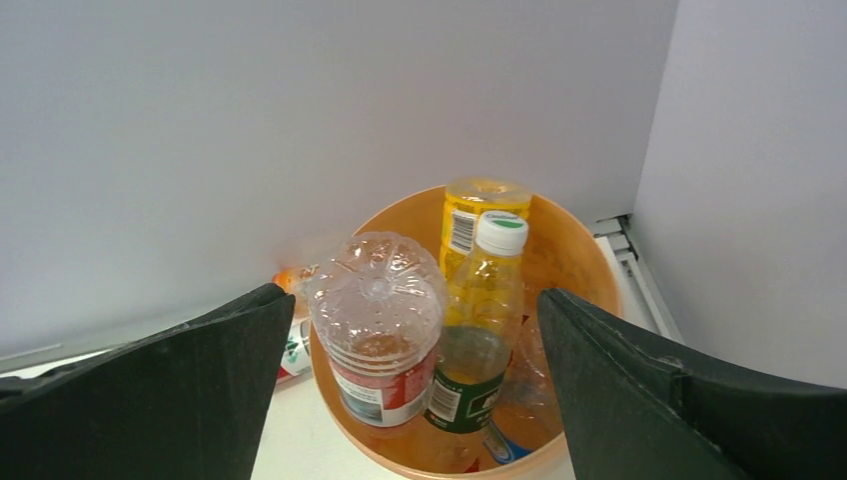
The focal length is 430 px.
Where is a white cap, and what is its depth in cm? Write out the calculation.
Pixel: (501, 227)
Endpoints: (476, 228), (526, 239)
Apparent size = sqrt((526 - 476)^2 + (239 - 228)^2) = 51 px
True size ≈ 3.2 cm
Depth = focal length * true size / apparent size = 430 * 3.2 / 51 = 27.0 cm
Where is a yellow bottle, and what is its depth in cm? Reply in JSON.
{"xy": [477, 194], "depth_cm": 32.0}
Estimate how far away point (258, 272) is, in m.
0.646
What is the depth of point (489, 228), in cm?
27.2
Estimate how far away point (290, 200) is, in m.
0.538
